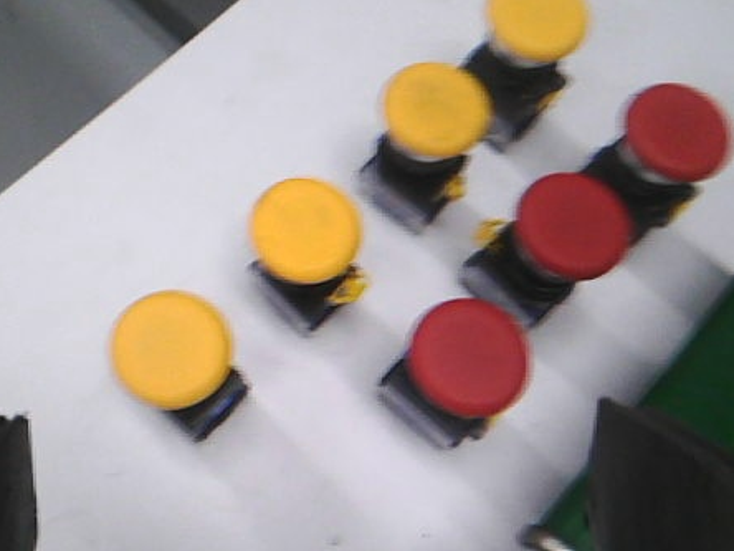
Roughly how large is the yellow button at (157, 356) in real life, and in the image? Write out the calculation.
Physical size ~ 3.6 cm
Opposite edges: (119, 376), (225, 323)
Size in the image = sqrt((225 - 119)**2 + (376 - 323)**2) = 119 px
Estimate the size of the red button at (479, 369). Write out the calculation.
Physical size ~ 3.7 cm
Opposite edges: (425, 315), (512, 401)
Size in the image = sqrt((512 - 425)**2 + (401 - 315)**2) = 122 px
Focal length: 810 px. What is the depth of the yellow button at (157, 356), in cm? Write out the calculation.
Distance from the camera = focal length * physical size / size in the image = 810 * 3.6 / 119 = 24.5 cm
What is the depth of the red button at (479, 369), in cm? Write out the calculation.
Distance from the camera = focal length * physical size / size in the image = 810 * 3.7 / 122 = 24.6 cm
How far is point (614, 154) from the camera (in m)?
0.304
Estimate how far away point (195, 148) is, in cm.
35.6
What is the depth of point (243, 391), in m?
0.301
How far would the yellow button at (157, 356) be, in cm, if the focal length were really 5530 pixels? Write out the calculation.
Distance from the camera = focal length * physical size / size in the image = 5530 * 3.6 / 119 = 167.3 cm
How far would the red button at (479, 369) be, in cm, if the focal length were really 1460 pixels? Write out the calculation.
Distance from the camera = focal length * physical size / size in the image = 1460 * 3.7 / 122 = 44.3 cm
